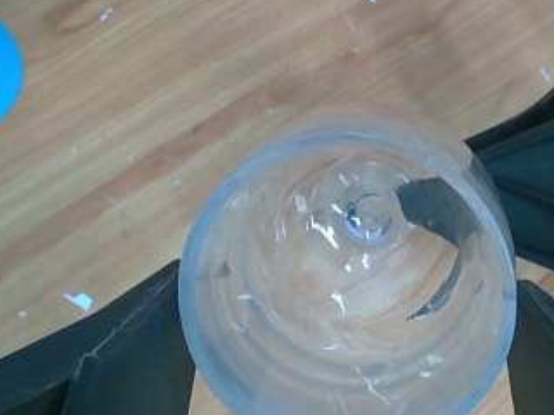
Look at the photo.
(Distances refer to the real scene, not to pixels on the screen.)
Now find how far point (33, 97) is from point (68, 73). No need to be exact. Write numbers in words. two centimetres
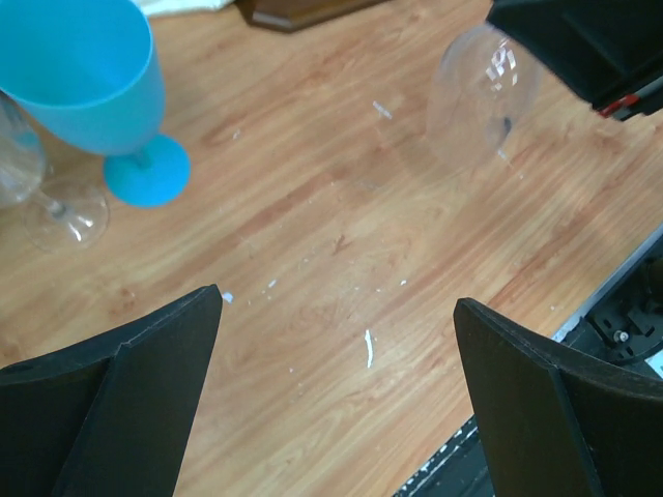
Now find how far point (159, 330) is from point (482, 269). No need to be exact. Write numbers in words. thirty-seven centimetres
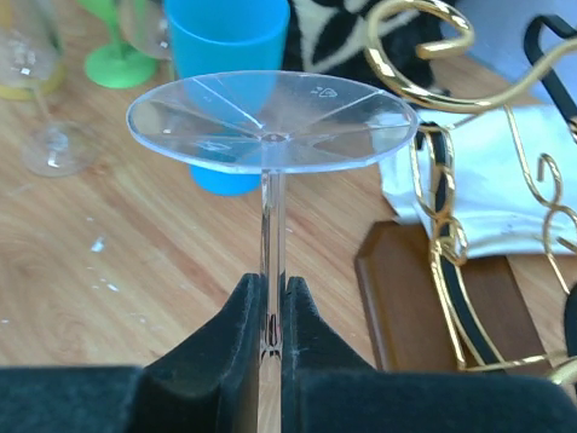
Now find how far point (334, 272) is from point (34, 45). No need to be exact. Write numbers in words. twenty-eight centimetres
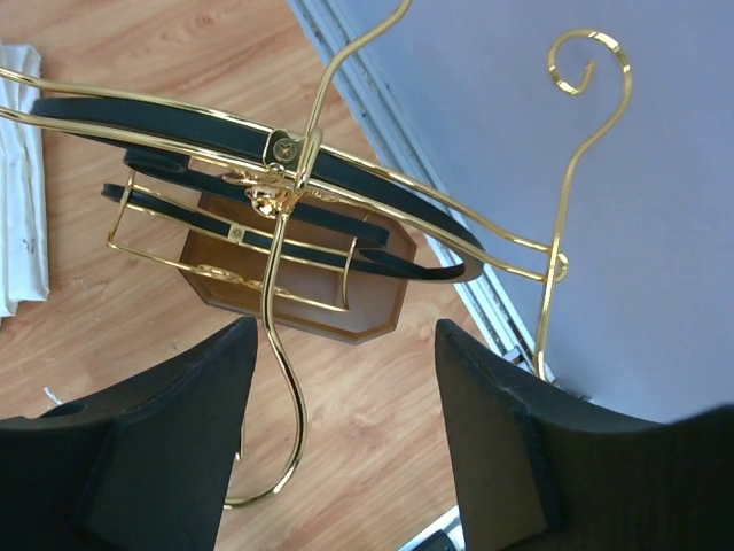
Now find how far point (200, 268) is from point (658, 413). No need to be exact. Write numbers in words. forty-three centimetres
